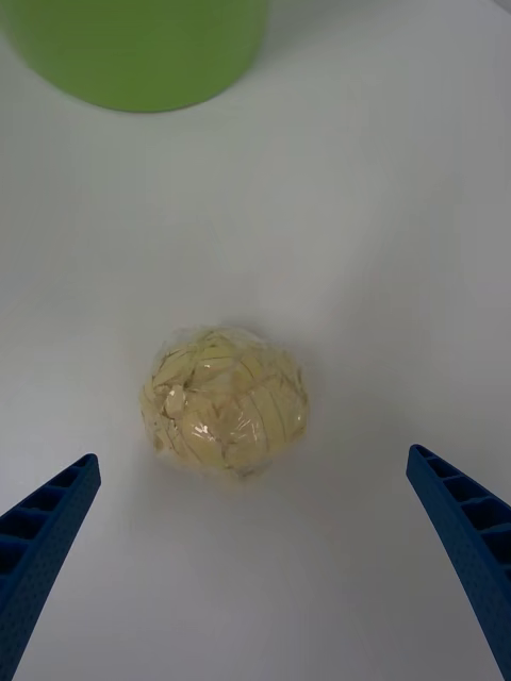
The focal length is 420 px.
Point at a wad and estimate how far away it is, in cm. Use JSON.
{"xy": [226, 401], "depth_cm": 14.6}
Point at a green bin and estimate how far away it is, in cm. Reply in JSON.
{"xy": [139, 48], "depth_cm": 17.9}
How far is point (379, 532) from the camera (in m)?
0.201
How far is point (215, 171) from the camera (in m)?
0.220
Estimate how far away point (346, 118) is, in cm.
23.7
